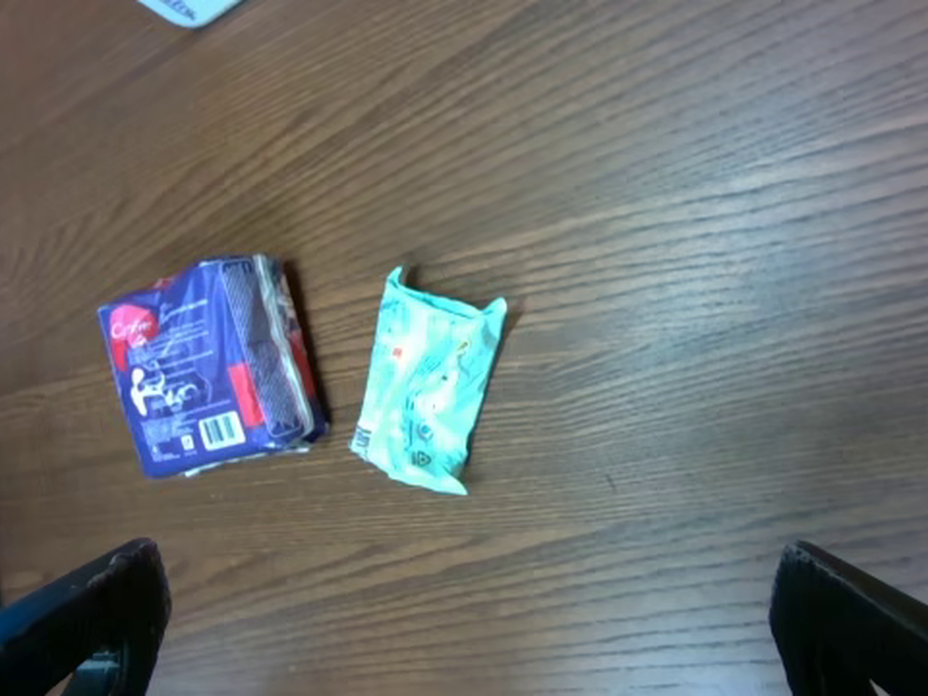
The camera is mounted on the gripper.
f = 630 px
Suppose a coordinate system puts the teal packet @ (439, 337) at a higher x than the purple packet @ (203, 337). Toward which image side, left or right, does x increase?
right
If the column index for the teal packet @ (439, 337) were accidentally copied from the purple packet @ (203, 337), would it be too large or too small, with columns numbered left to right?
too small
